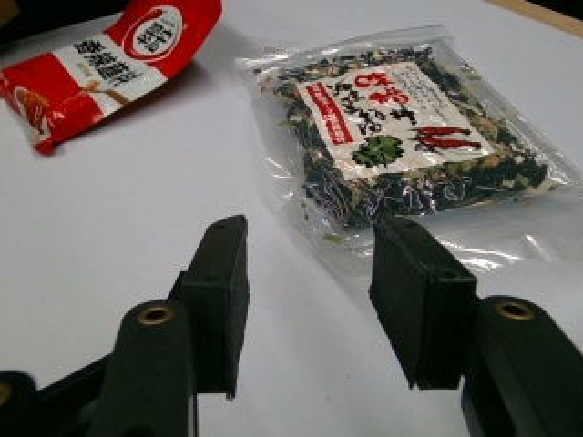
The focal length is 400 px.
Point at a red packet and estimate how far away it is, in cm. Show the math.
Position in the image: (70, 86)
Edge pixels: (14, 112), (215, 20)
Size in pixels = √((215 − 14)² + (112 − 20)²) = 221 px
Real size ≈ 18.8 cm
Distance = focal length × real size ÷ size in pixels = 400 × 18.8 ÷ 221 = 34.0 cm
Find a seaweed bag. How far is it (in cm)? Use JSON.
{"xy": [396, 137], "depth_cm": 25.7}
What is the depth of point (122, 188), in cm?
27.2
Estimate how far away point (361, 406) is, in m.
0.170
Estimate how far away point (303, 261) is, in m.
0.221
